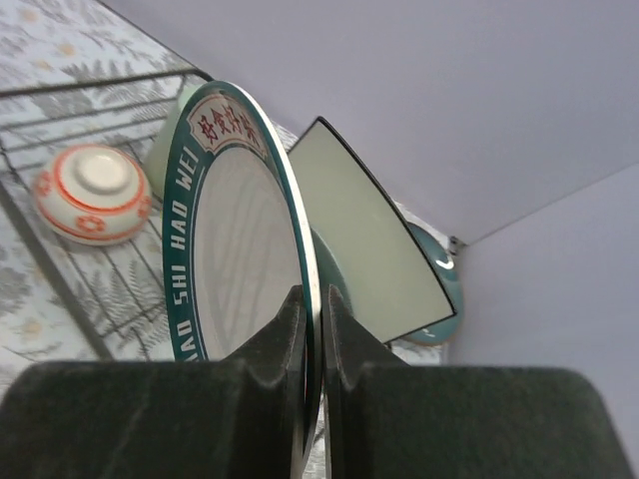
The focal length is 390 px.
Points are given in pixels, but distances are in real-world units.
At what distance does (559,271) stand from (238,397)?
2.194 ft

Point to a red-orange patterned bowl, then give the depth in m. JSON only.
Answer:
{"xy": [95, 191], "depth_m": 0.375}

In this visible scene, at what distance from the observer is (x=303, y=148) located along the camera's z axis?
0.37 m

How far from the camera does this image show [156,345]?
419mm

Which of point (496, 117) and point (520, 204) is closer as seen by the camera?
point (496, 117)

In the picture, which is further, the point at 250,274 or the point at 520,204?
the point at 520,204

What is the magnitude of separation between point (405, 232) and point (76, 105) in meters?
0.43

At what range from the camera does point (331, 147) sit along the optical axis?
0.35 m

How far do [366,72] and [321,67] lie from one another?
68 millimetres

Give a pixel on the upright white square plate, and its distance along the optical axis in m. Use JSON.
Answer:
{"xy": [369, 250], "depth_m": 0.369}

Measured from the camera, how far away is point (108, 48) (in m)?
0.54

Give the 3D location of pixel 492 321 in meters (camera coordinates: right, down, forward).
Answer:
(0.287, 0.129, 0.647)

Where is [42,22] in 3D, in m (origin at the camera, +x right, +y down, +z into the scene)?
(-0.357, -0.285, 0.500)

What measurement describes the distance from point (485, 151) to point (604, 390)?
1.209 feet

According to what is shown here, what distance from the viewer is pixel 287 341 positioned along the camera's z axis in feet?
0.30

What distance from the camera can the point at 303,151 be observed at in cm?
37.4

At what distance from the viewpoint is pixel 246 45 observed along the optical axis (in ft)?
1.91

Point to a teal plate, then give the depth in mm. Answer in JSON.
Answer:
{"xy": [448, 307], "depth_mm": 338}

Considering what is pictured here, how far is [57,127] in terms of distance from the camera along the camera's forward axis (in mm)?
455

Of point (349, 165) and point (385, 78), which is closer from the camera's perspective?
point (349, 165)
